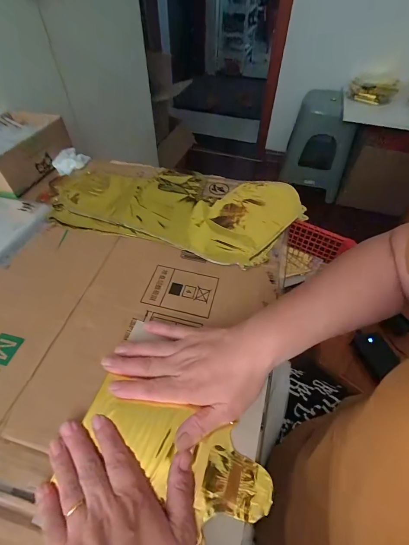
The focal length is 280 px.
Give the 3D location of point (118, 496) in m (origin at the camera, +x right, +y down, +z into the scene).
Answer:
(-0.069, 0.178, 0.219)

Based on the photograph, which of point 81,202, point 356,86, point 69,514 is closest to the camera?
point 69,514

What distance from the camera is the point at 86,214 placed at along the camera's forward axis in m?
0.46

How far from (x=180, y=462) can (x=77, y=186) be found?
470 millimetres

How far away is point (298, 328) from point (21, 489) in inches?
11.31

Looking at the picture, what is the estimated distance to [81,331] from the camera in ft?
1.06

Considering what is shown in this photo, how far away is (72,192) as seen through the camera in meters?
0.49

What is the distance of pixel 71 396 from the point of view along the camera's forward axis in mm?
287

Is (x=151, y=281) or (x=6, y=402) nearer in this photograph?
(x=6, y=402)

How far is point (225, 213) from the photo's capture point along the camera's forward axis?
45.0 cm

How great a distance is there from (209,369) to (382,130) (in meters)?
1.47

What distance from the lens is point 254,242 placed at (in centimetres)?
42.5

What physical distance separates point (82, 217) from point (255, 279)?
0.30 meters

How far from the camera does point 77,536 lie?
20.3cm

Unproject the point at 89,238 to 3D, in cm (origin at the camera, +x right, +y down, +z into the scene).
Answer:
(-17.8, -5.3, 42.7)

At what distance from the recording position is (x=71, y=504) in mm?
218

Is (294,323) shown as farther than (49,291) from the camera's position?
No

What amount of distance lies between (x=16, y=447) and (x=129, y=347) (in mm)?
132

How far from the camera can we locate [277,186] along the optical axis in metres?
0.51

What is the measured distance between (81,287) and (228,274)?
0.20m

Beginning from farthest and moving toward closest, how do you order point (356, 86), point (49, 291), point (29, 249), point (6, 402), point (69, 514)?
point (356, 86)
point (29, 249)
point (49, 291)
point (6, 402)
point (69, 514)

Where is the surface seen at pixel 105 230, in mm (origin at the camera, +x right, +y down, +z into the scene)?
(-158, -67, 438)

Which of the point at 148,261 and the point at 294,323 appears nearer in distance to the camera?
the point at 294,323
